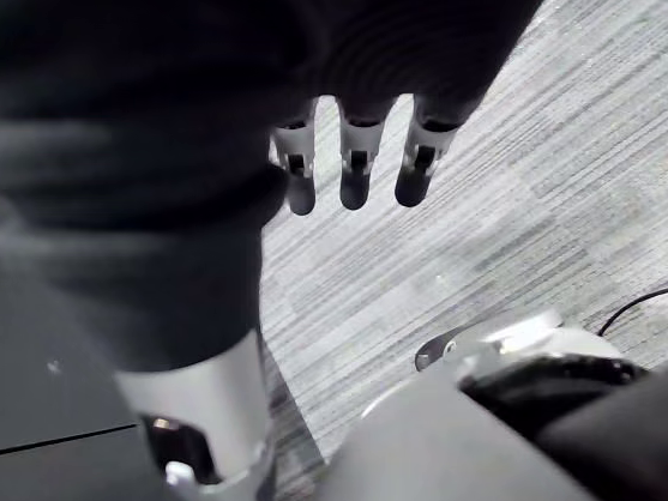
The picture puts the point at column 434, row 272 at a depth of 600 mm.
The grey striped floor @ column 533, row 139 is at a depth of 583 mm.
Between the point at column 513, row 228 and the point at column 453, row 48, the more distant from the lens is the point at column 513, row 228.
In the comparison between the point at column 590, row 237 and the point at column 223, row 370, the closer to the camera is the point at column 223, row 370.
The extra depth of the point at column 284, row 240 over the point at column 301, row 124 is 609 mm.
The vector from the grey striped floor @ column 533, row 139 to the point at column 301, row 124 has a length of 593 mm.
